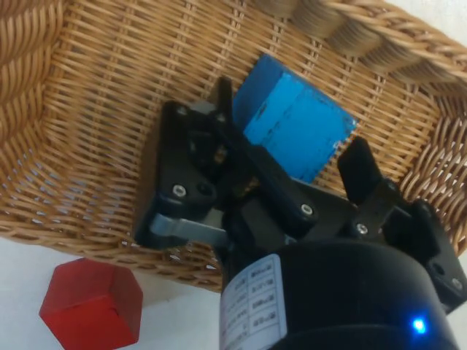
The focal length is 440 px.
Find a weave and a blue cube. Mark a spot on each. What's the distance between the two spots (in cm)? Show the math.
Weave: pixel (101, 102), depth: about 26.4 cm
Blue cube: pixel (300, 131), depth: about 22.3 cm
Offset in the image plane: about 11.4 cm
Depth offset = 26.4 - 22.3 = 4.1 cm
Distance = sqrt(offset in the image plane^2 + depth offset^2) = sqrt(11.4^2 + 4.1^2) = 12.1 cm
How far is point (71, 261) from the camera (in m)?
0.331
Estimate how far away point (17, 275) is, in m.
0.331
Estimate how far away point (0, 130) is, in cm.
23.7
